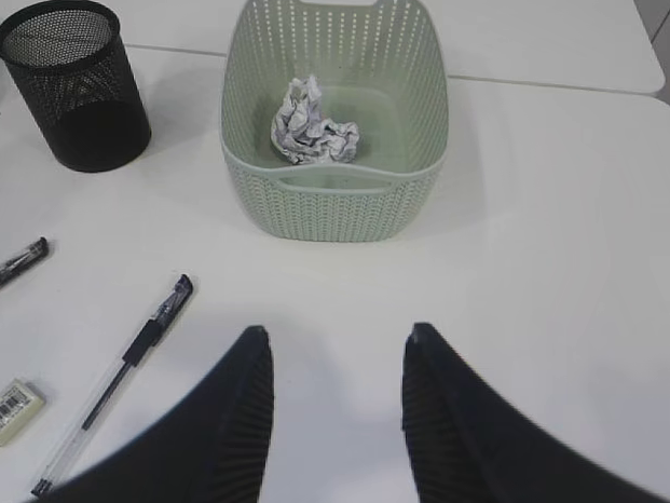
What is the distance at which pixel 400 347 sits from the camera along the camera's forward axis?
355mm

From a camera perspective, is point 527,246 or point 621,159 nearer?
point 527,246

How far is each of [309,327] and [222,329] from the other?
5.8 centimetres

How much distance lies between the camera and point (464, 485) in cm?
7.3

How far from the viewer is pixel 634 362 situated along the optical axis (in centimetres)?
35.2

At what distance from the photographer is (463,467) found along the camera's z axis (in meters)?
0.074

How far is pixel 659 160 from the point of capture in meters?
0.456

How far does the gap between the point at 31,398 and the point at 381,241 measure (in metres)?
0.248

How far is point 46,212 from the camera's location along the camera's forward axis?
410 millimetres

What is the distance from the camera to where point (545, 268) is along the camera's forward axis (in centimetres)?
39.1

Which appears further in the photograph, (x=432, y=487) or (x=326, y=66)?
(x=326, y=66)

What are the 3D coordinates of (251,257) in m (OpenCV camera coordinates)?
(-0.061, 0.004, 0.392)

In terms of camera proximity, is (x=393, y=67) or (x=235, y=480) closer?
(x=235, y=480)

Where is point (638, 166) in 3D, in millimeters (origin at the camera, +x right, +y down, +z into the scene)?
(259, -73, 451)

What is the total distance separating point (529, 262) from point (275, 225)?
19.0 centimetres

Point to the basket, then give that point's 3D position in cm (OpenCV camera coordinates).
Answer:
(336, 196), at (0.1, -3.4, 33.1)

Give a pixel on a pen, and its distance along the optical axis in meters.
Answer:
(113, 384), 0.332 meters

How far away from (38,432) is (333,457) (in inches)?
6.87

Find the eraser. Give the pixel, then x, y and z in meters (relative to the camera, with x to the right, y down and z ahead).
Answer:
[13,409], at (-0.187, 0.092, 0.317)

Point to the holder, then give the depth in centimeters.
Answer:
[74,81], 36.3 centimeters

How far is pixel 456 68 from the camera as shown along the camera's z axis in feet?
1.714
